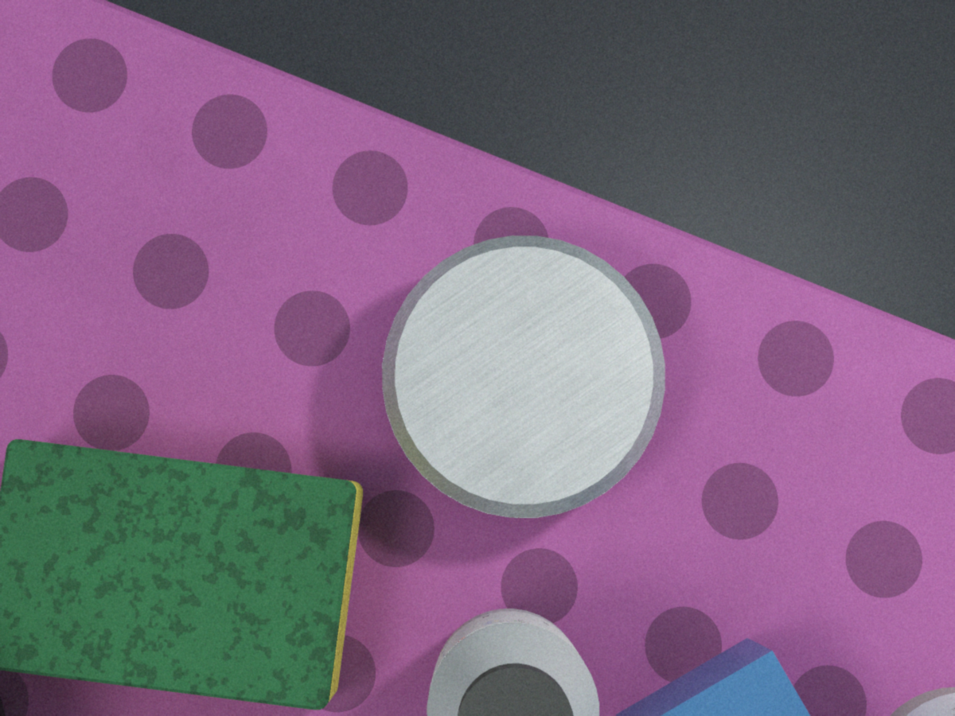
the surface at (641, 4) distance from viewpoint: 139cm
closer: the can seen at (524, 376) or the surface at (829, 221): the can seen at (524, 376)
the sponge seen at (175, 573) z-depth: 54cm
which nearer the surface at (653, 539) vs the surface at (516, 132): the surface at (653, 539)
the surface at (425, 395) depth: 54cm
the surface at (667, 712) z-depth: 52cm
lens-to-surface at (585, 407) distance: 54cm
